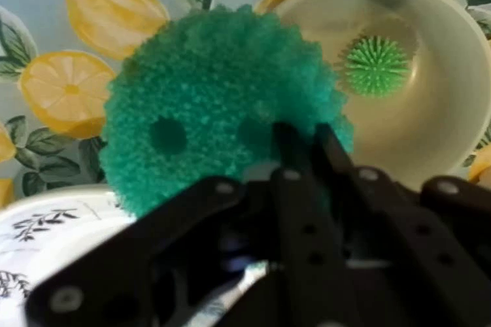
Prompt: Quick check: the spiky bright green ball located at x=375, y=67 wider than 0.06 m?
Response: No.

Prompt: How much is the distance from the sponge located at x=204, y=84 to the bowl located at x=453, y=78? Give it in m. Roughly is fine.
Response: 0.21 m.

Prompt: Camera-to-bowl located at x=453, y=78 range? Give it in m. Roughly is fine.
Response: 0.30 m.

